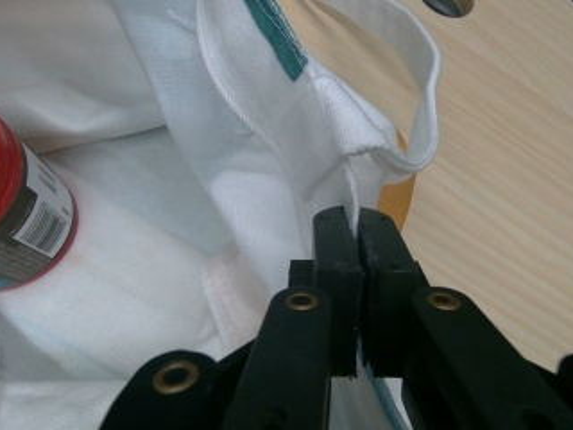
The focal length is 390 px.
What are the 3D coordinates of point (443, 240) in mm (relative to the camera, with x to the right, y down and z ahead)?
(95, 16, 230)

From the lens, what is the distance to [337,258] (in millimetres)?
79

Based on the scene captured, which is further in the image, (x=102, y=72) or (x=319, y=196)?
(x=102, y=72)

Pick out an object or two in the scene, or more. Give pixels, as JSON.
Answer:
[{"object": "white handle", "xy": [428, 103]}]

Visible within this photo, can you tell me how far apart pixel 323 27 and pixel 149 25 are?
158mm

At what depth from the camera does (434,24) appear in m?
0.292

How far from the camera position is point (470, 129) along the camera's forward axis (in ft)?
0.857

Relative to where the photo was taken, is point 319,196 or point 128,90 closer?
point 319,196

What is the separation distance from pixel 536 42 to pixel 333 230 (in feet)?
1.047

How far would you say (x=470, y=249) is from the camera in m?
0.230

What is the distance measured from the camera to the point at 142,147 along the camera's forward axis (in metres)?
0.222

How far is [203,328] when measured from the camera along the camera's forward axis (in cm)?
19.6

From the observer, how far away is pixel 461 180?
0.246 meters

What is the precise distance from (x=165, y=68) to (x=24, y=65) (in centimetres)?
11.5

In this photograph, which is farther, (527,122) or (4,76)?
(527,122)

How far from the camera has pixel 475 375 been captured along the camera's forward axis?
51mm

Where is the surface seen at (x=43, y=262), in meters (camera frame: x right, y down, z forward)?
(-0.110, 0.022, 0.185)

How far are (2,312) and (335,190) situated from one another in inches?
6.79
